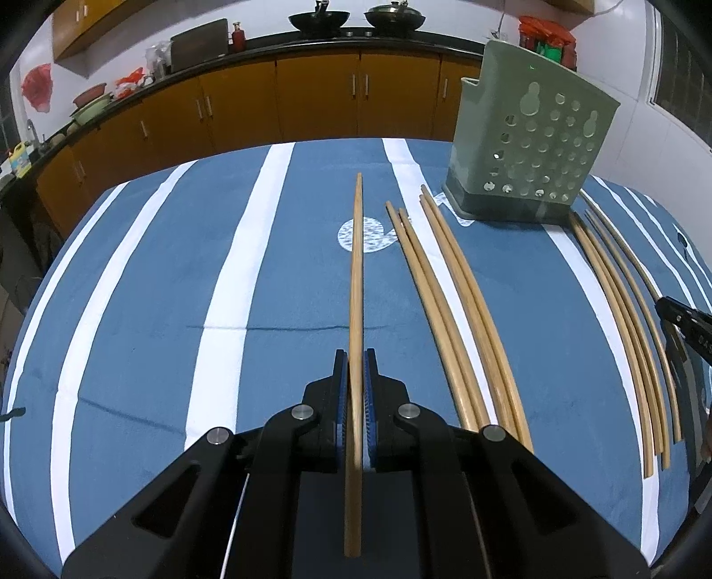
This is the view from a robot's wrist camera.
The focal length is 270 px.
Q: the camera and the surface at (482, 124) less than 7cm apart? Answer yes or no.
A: no
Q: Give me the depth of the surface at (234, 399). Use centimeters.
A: about 11.7cm
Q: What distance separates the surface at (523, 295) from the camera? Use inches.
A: about 6.1in
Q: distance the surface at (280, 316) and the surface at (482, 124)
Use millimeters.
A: about 177mm
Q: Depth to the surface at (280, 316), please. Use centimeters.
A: about 14.7cm
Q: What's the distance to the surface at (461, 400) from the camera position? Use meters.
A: about 0.115m
